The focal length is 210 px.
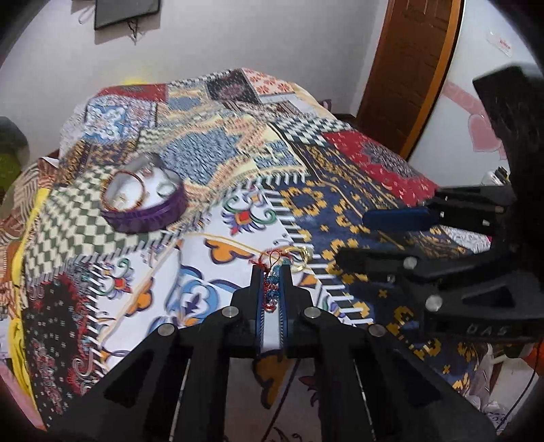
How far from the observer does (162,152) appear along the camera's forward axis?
0.864 feet

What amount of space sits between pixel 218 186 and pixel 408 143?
4.149 ft

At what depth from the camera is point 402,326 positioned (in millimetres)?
94

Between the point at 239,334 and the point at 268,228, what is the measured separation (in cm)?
10.1

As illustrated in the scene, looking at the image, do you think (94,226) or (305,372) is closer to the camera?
(305,372)

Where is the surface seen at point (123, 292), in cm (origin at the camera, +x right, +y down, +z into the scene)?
(-13.2, 6.6, 14.2)

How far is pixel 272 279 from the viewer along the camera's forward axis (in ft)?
0.41

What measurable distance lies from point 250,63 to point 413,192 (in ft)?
4.80

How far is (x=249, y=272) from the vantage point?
13.6 centimetres

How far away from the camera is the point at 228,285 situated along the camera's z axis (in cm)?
12.9

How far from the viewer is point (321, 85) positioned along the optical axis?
158.7 centimetres

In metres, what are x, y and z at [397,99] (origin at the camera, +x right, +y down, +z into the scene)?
(1.122, -1.072, 1.404)

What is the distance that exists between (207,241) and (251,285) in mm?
70

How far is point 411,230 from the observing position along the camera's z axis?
0.414ft

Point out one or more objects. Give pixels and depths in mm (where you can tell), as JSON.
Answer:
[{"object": "gold ring", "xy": [306, 258]}, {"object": "wooden door", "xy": [408, 68], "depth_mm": 1157}, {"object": "purple heart-shaped tin", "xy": [145, 201], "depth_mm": 192}]

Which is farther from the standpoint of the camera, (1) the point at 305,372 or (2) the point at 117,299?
(2) the point at 117,299

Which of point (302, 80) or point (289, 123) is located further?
point (302, 80)

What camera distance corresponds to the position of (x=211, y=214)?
0.18 meters
